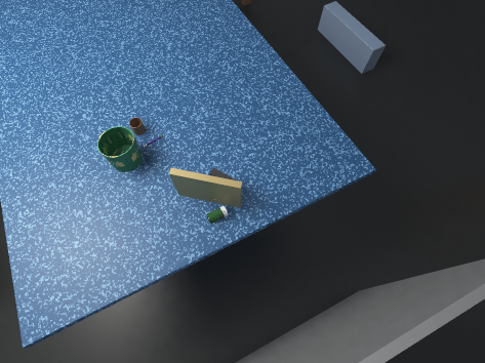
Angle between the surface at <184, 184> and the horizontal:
90°
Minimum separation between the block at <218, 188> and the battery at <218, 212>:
11 mm
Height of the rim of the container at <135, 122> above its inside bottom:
43 mm
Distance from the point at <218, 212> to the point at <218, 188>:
98 mm
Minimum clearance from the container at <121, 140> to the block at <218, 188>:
175 mm
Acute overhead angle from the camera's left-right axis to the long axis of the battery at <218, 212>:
30°
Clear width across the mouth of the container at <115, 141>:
112 mm
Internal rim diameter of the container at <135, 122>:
43 mm
